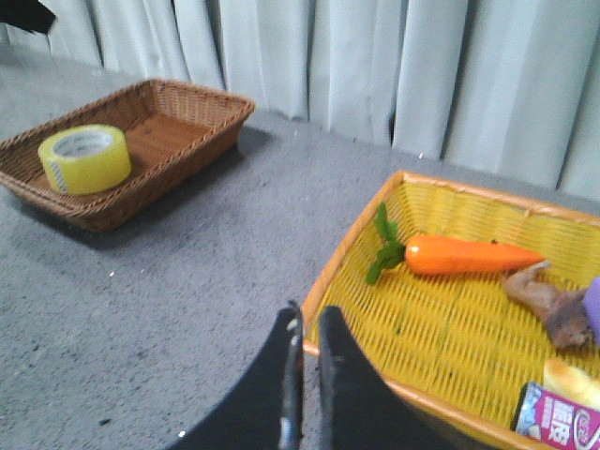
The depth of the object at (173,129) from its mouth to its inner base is 5.8 centimeters.
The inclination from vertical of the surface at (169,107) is 18°.
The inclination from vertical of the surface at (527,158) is 1°.
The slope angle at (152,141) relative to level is 1°.
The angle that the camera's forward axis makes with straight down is 51°.
